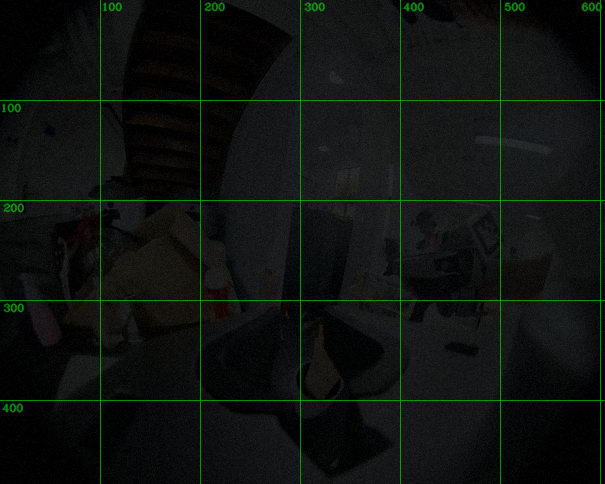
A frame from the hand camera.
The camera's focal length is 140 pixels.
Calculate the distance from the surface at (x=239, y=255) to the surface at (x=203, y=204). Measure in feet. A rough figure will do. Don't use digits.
two feet
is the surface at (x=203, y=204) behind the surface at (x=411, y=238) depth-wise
no
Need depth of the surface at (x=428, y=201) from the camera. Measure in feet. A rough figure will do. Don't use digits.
fourteen feet
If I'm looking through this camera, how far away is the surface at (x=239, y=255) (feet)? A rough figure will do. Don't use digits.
four feet
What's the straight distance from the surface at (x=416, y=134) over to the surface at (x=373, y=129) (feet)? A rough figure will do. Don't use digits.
five feet
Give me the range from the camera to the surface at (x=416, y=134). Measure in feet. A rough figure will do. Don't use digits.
six feet
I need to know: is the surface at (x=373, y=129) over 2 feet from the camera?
yes
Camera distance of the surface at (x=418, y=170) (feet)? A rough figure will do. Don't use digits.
nine feet
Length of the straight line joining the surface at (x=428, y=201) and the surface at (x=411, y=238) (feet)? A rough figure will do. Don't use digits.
five feet
